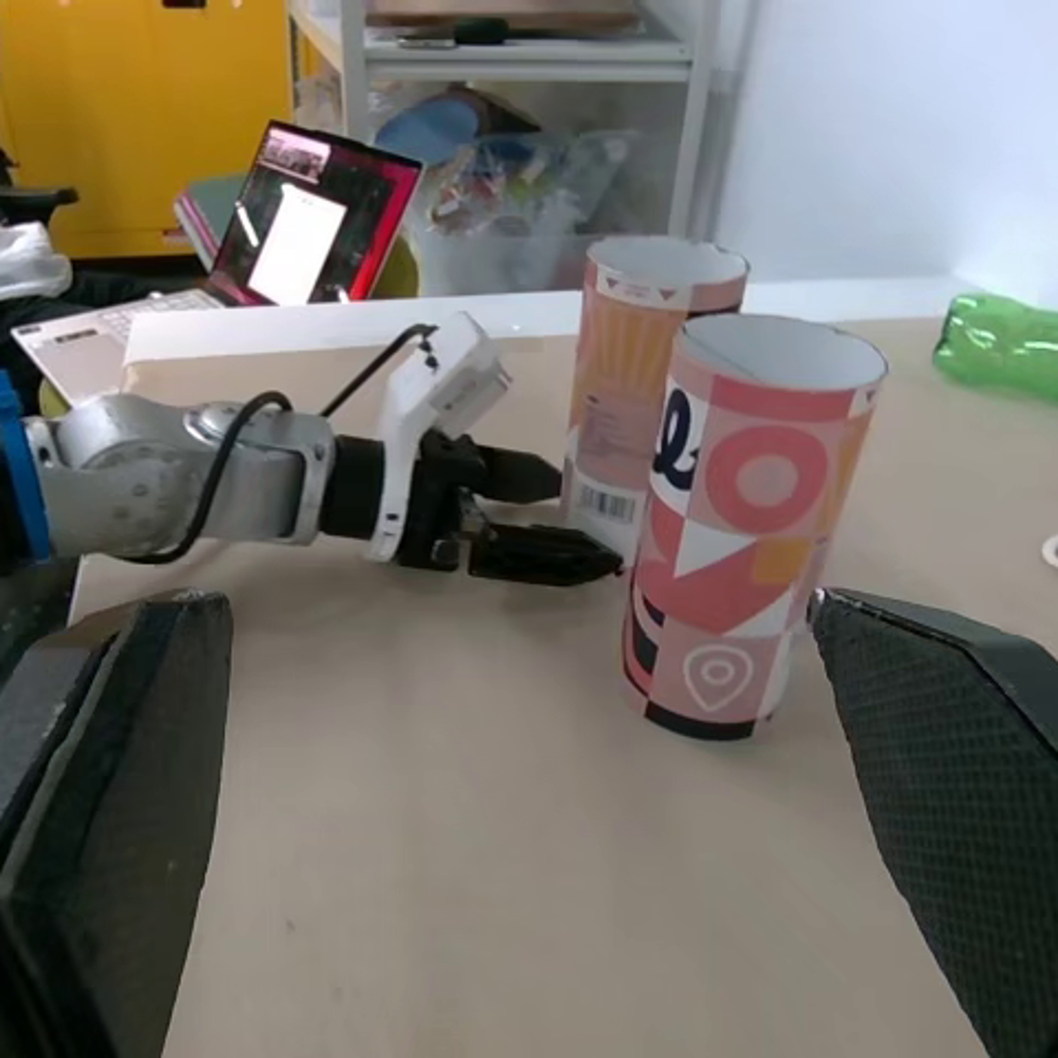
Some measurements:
sensor-to-tubes distance = 29 cm
width (the tubes) = 6 cm
real length of the tubes = 16 cm
